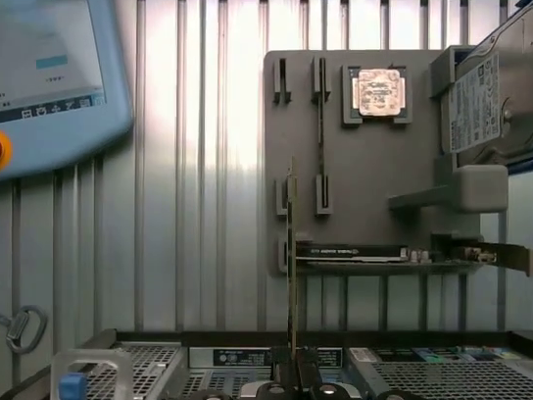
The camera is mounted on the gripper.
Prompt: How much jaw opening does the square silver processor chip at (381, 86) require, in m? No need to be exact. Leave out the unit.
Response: 0.04

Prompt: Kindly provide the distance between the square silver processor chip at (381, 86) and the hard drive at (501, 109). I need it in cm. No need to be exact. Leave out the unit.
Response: 11

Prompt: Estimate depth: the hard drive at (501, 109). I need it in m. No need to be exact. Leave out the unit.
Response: 0.27

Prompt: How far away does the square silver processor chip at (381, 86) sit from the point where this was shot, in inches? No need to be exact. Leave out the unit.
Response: 14

